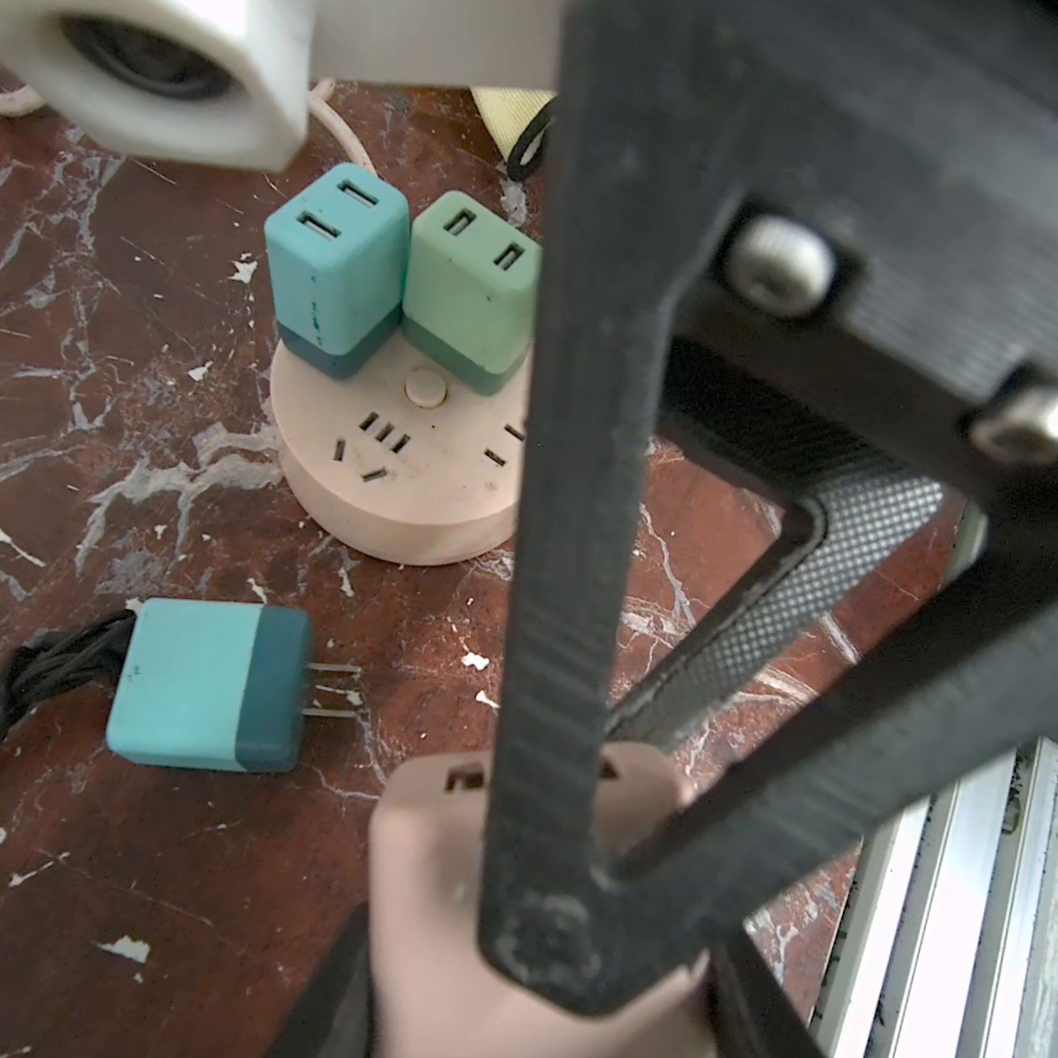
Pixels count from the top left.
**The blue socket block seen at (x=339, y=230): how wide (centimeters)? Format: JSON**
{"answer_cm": 4.1}

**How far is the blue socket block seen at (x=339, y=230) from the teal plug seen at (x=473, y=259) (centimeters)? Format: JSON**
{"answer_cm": 3.8}

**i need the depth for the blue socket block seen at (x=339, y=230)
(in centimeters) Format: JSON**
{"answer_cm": 19.2}

